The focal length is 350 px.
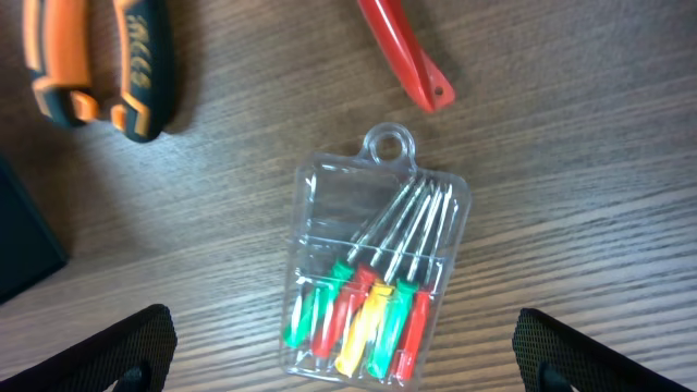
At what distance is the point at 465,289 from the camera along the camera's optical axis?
0.17 metres

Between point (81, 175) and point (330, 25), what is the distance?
0.14 metres

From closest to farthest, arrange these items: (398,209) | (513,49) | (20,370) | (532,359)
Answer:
1. (532,359)
2. (513,49)
3. (398,209)
4. (20,370)

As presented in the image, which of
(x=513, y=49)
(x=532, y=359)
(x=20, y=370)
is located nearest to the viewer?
(x=532, y=359)

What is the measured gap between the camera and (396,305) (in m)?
0.16

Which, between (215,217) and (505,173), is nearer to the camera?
(505,173)

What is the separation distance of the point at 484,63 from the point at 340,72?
57 millimetres

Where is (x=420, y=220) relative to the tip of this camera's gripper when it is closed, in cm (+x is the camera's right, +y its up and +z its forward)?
(3.5, 2.3, 6.7)

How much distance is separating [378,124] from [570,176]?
0.08m

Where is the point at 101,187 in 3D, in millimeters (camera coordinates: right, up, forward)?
(-123, 4, 177)

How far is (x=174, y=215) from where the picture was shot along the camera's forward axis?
17.7 centimetres

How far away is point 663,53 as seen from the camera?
131 mm

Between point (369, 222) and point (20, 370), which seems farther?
point (20, 370)

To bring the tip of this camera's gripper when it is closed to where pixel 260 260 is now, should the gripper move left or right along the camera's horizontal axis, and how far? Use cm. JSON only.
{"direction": "left", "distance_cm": 4.3}

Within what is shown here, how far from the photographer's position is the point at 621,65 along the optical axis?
0.13m

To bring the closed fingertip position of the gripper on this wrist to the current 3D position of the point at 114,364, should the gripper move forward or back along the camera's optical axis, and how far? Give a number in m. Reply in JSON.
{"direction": "back", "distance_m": 0.024}

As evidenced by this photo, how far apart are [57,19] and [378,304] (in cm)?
17.5

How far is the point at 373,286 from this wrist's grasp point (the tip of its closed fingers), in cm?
6.9

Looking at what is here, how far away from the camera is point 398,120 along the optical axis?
0.15 meters

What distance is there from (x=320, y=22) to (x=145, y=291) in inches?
6.58

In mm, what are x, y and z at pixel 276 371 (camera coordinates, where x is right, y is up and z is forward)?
(-40, -101, 202)

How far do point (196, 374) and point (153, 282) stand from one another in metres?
0.06

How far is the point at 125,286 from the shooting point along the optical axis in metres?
0.20

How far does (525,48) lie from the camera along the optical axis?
5.34 inches

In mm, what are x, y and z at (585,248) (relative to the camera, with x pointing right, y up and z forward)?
(109, -24, 158)

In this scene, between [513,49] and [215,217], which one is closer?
[513,49]

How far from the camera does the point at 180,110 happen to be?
0.16 m
